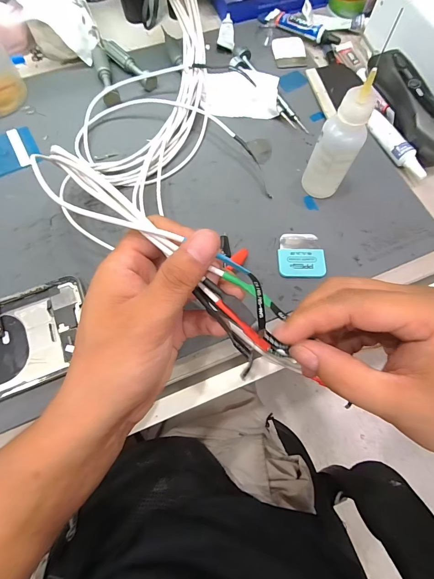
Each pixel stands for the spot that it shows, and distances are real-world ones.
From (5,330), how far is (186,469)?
0.278 meters

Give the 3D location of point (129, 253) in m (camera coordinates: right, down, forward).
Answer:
(-0.047, -0.019, 0.163)

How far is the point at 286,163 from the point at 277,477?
0.387m

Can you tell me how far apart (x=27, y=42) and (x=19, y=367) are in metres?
0.367

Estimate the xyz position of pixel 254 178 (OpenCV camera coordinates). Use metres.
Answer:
(0.036, -0.107, 0.294)

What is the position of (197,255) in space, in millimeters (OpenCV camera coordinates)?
(-9, -16, 147)

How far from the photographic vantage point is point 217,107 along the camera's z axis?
32.4 cm

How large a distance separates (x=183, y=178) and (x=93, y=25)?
8.14 inches

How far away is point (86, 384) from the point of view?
5.76 inches

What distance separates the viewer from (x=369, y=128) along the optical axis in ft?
1.023

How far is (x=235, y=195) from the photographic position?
0.290 m

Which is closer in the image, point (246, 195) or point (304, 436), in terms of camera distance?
point (246, 195)

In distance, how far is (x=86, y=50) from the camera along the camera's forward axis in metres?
0.334

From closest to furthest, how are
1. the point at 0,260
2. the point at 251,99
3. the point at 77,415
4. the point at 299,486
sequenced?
the point at 77,415
the point at 0,260
the point at 251,99
the point at 299,486

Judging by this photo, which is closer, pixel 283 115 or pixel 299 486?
pixel 283 115

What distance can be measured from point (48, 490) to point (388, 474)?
1.241 feet

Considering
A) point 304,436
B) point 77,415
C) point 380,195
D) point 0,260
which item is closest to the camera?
point 77,415

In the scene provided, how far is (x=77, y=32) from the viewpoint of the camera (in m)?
0.321

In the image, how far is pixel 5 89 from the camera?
12.22 inches

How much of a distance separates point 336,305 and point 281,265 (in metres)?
0.121

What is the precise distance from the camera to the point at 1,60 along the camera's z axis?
298 millimetres

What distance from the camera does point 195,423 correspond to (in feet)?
1.533
